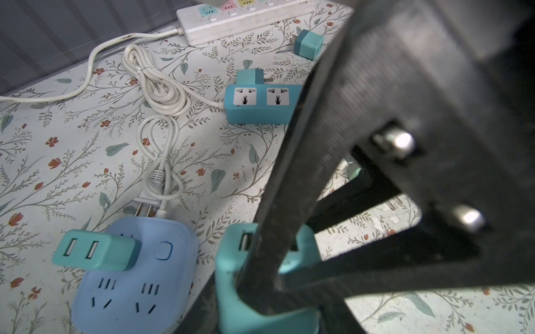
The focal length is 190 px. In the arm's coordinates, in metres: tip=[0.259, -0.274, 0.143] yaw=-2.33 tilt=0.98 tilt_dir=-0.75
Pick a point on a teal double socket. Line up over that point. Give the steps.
Teal double socket: pixel (260, 101)
Going straight down, the gripper lands at: (267, 277)
Gap right in the picture ≈ -0.007 m
Gap up in the picture ≈ 0.215 m
Picture right, in the arm's axes = (cos(yaw), sin(yaw)) = (cos(-2.33), sin(-2.33)) = (-0.688, -0.725)
Picture up, in the arm's axes = (-sin(yaw), cos(yaw)) = (0.725, -0.688)
Move = gap right × picture right + gap up × picture up = -0.007 × (-0.688, -0.725) + 0.215 × (0.725, -0.688) = (0.161, -0.143) m
Target = tip + move = (0.259, -0.274) + (0.161, -0.143) = (0.420, -0.417) m
Distance to move = √(0.161² + (-0.143)²) = 0.215 m
Lined up already (within 0.02 m)? 0.215 ≥ 0.02, so no
